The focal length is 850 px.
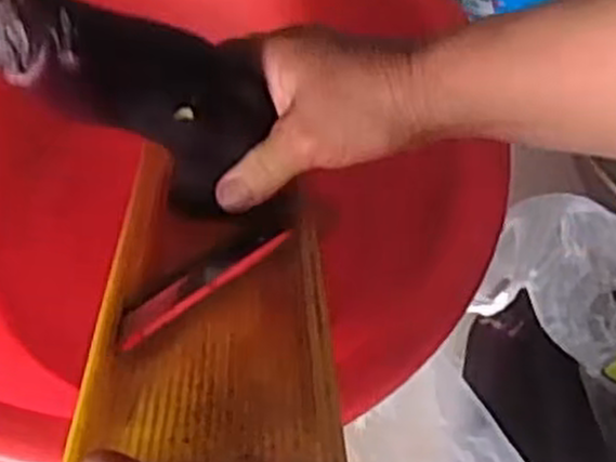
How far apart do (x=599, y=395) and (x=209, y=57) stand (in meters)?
0.501

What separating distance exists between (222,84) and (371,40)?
72 millimetres

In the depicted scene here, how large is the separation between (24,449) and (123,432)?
59 mm

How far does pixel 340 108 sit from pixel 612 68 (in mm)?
114

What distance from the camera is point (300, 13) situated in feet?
1.766

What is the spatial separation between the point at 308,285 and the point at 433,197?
0.253 feet

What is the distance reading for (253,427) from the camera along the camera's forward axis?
0.310 meters

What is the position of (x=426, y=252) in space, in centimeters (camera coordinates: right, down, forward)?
(5.7, 1.0, 41.0)

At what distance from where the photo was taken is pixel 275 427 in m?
0.310

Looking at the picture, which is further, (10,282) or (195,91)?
(10,282)

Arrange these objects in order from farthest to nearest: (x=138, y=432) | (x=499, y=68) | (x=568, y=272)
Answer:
1. (x=568, y=272)
2. (x=499, y=68)
3. (x=138, y=432)

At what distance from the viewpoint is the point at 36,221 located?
0.525 metres

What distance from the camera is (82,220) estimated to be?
0.541m

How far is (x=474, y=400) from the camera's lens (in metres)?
0.674

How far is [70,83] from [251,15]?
0.241m

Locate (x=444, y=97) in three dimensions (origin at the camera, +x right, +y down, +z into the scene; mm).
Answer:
(60, -58, 374)

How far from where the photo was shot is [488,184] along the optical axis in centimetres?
40.7

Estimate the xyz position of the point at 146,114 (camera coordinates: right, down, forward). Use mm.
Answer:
(-70, -51, 364)

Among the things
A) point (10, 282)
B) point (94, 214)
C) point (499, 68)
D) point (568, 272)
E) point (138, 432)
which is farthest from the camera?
point (568, 272)

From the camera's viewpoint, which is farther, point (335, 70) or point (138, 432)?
point (335, 70)

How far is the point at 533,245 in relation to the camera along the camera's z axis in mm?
613

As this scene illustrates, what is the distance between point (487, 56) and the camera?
1.195ft

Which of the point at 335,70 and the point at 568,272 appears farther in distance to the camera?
the point at 568,272
